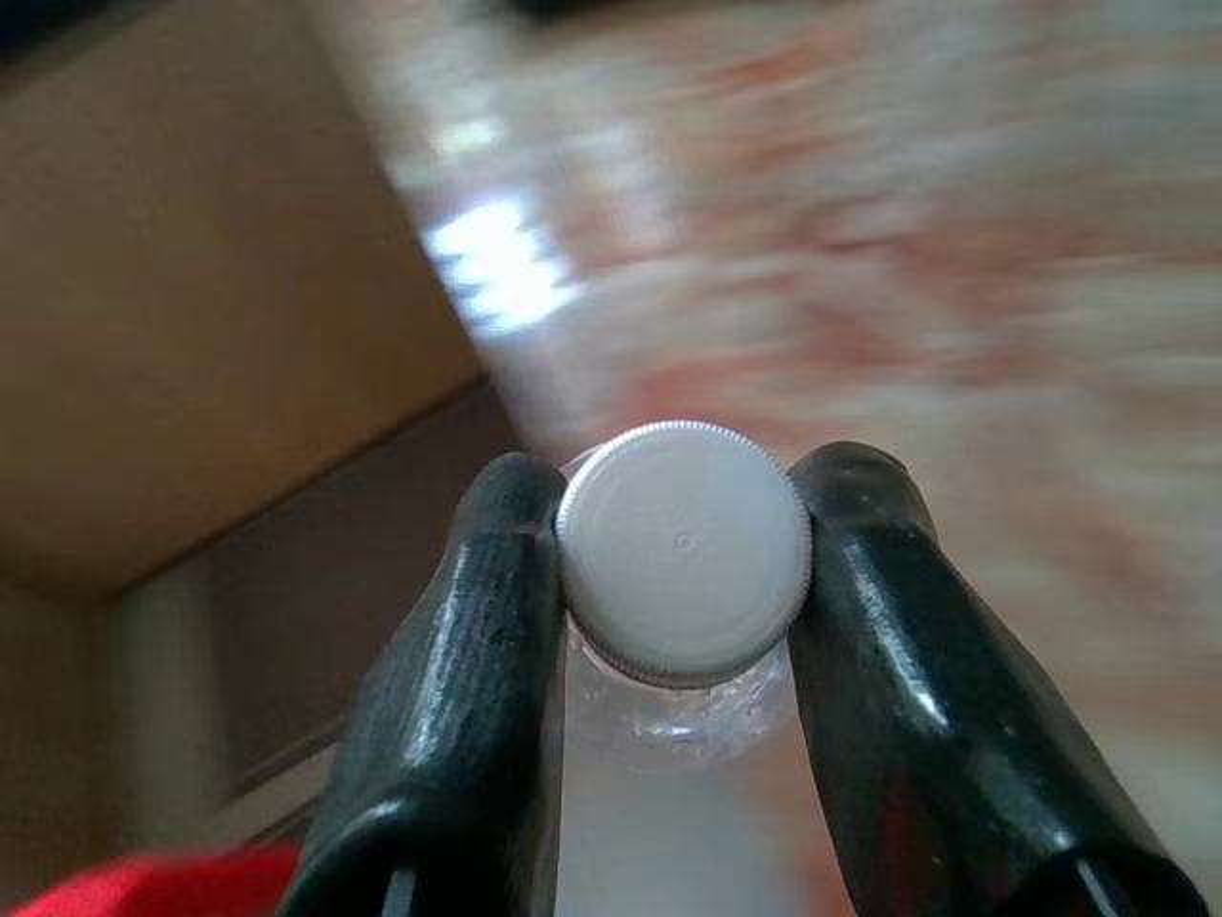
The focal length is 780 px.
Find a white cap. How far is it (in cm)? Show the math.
Position in the image: (680, 520)
Edge pixels: (667, 423), (705, 682)
Span in pixels = √((705 − 667)² + (682 − 423)²) = 262 px
Actual span ≈ 2.9 cm
Distance = focal length × actual span ÷ span in pixels = 780 × 2.9 ÷ 262 = 8.6 cm
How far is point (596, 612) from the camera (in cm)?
8.2
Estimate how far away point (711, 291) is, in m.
0.339
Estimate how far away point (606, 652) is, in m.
0.082
